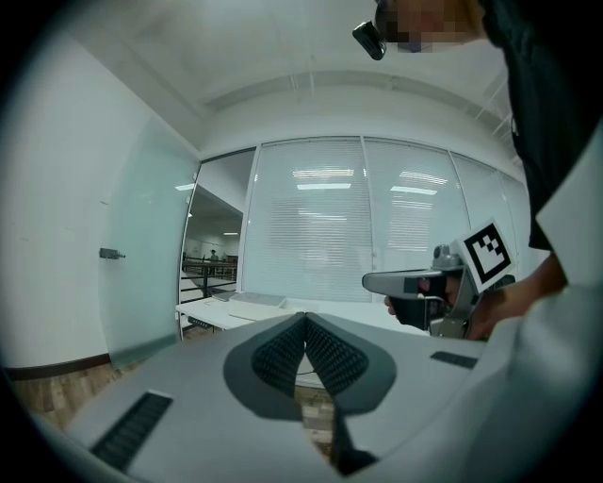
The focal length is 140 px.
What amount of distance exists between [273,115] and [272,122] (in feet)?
0.468

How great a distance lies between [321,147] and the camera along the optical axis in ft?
4.008

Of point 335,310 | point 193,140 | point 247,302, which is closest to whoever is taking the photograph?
point 247,302

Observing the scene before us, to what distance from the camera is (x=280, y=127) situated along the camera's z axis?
1.322 metres

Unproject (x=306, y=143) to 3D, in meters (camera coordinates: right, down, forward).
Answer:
(0.046, -0.979, 1.261)

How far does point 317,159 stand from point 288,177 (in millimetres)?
314

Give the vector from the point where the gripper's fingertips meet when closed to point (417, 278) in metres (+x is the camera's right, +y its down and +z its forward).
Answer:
(0.124, -0.011, 0.024)

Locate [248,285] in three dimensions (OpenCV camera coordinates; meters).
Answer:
(-0.454, 0.371, 1.130)

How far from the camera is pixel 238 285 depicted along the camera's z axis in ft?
3.726

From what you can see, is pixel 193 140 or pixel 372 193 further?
pixel 193 140

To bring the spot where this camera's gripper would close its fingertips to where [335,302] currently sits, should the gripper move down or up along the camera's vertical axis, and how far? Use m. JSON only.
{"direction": "down", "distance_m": 0.384}

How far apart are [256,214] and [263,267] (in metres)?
0.471

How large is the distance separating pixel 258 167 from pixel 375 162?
112.0cm

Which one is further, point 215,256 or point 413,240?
point 215,256

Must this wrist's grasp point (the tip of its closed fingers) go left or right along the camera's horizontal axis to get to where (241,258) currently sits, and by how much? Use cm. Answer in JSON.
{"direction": "left", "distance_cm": 53.1}

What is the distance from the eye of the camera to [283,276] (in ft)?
3.570

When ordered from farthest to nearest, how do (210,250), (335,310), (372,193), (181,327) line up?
(210,250) > (181,327) > (372,193) > (335,310)

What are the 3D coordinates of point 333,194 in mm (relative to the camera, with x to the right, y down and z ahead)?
(254, -383, 1119)

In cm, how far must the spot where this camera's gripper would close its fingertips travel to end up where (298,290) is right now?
99.1

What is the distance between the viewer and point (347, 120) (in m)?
1.192

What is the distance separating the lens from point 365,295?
3.105 feet

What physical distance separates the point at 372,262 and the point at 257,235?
3.103 feet

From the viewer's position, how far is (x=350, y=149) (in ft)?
3.814

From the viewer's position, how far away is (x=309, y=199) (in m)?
1.152

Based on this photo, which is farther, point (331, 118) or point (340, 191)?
point (331, 118)

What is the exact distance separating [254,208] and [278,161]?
52.8 cm

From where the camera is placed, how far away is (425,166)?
39.48 inches
